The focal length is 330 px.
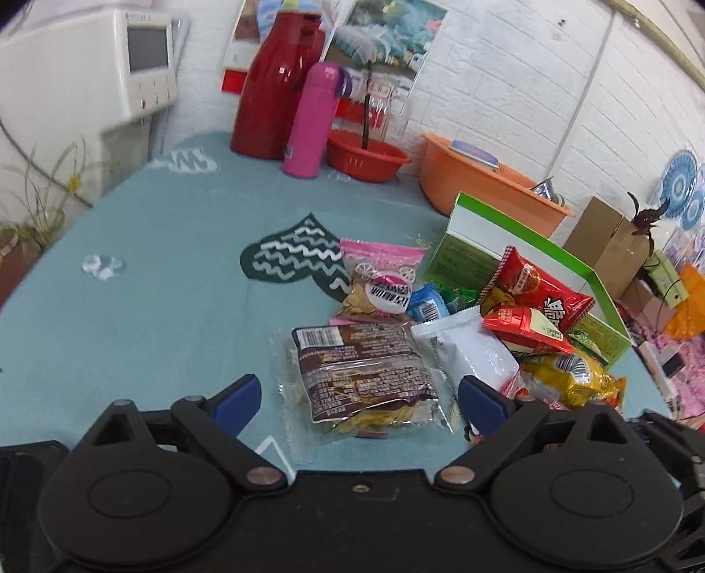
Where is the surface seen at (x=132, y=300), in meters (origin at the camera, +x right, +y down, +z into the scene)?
(-0.182, -0.002, 0.214)

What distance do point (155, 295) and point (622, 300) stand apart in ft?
4.03

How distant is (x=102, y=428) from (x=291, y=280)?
0.24 meters

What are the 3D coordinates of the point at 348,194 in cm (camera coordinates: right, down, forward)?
(-2.1, -17.4, 51.0)

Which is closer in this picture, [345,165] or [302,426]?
[302,426]

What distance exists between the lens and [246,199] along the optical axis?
0.40m

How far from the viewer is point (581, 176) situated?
0.75 meters

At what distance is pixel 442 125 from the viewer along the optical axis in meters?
0.66

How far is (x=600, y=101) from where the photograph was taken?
593 mm

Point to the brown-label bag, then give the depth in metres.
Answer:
[365, 375], 0.195 metres

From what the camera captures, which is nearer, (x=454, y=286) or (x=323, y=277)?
(x=323, y=277)

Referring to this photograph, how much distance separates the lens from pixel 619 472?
1.86 inches

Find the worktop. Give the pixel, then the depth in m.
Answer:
[153,273], 0.244 m

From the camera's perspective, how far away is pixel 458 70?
0.57 metres

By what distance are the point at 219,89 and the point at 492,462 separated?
766 mm

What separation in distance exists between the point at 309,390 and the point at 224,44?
705 mm

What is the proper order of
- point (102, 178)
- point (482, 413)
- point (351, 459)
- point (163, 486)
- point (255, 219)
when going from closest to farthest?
point (163, 486) → point (482, 413) → point (351, 459) → point (255, 219) → point (102, 178)

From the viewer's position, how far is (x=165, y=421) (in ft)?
0.25

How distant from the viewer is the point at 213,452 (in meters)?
0.06
